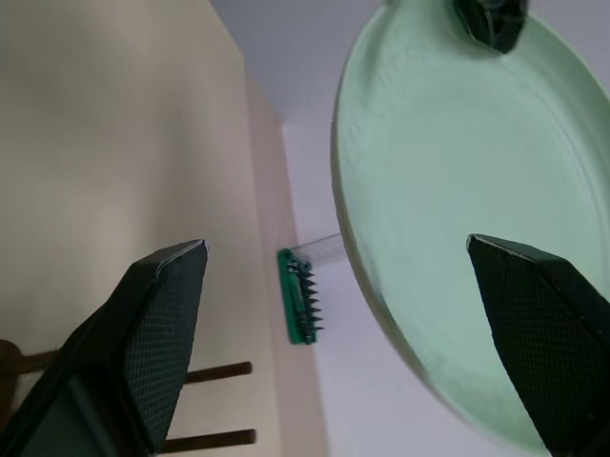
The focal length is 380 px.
> What's the z-distance of the point at column 445, row 325 from the camera?
129 millimetres
> How far back from the lens is the point at column 534, row 343?
74 millimetres
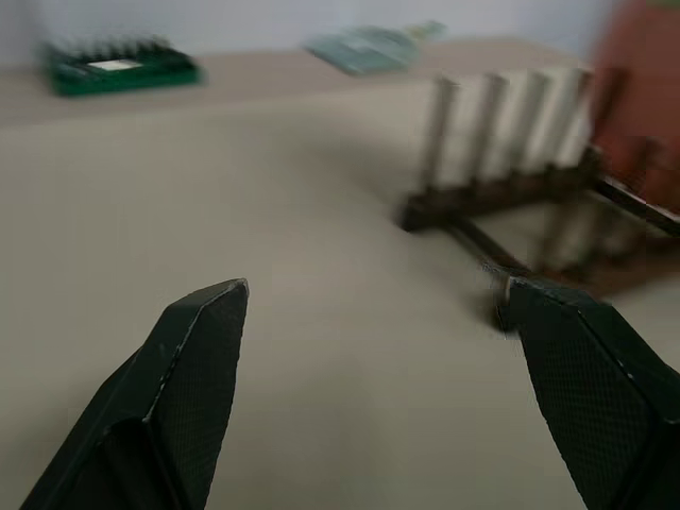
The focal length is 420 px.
> What's the z-distance of the point at column 611, row 259 from the camera?
238 millimetres
> How far back from the lens is the point at column 661, row 377?
61 millimetres
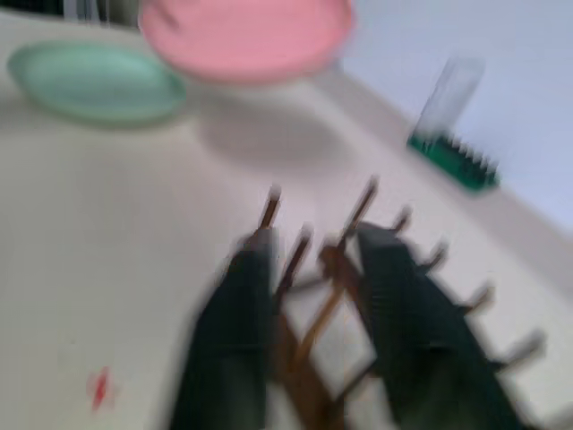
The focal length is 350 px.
> What's the z-distance of the point at column 439, row 212 from the camera?
473 millimetres
> How far back from the lens is the point at column 395, row 116?
720 millimetres
